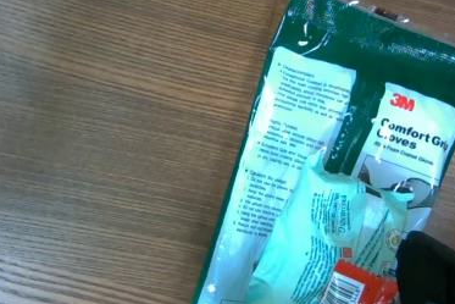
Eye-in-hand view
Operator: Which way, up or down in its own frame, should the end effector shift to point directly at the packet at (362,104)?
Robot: It's down in the gripper's frame.
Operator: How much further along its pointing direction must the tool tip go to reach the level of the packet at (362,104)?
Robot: About 15.0cm along the axis.
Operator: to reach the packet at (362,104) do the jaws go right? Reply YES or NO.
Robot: YES
